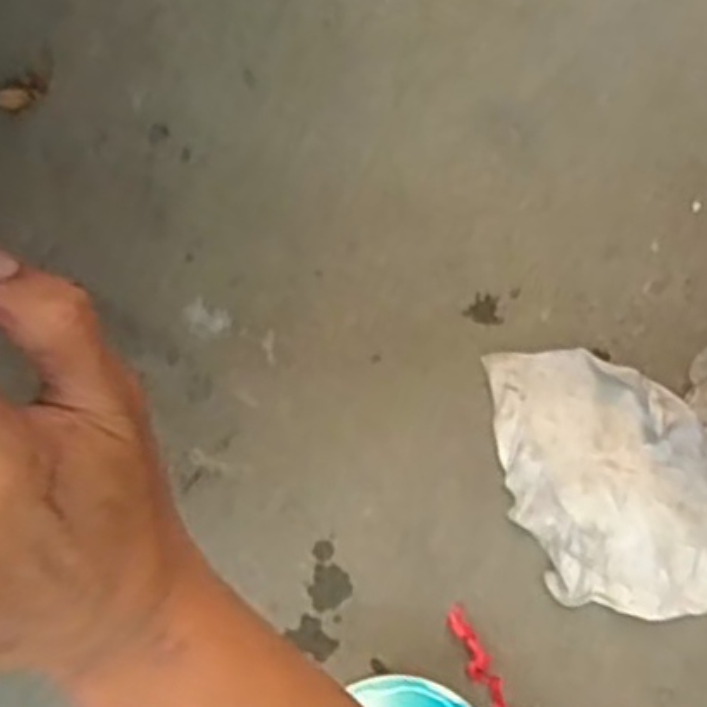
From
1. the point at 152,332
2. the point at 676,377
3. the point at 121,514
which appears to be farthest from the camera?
the point at 152,332

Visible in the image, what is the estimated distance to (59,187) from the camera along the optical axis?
2.371ft

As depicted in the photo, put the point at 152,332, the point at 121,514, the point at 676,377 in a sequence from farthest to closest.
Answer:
the point at 152,332 > the point at 676,377 > the point at 121,514

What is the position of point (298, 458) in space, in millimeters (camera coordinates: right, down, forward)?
(-32, 65, 647)

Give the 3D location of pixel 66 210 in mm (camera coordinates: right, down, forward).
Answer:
(-186, -94, 719)

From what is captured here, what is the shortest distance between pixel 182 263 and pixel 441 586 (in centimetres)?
26.5

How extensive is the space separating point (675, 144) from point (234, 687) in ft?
1.487

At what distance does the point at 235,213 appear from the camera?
69.1 centimetres

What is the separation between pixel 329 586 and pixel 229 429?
4.55 inches

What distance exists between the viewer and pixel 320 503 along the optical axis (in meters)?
0.640

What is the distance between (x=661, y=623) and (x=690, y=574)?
0.033 m

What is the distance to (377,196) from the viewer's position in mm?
673

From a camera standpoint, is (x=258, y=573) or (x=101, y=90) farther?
(x=101, y=90)

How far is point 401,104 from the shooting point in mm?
683

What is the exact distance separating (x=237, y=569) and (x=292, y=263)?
19.3 cm

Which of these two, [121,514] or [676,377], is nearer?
[121,514]

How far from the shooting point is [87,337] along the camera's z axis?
312 millimetres

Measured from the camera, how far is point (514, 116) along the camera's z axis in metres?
0.663

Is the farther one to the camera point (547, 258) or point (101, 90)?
point (101, 90)

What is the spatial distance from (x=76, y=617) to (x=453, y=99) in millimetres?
451

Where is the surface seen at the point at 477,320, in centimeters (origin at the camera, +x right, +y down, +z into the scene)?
(7.8, -2.0, 64.1)

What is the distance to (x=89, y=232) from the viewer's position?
71.2 cm

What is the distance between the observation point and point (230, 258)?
0.683m
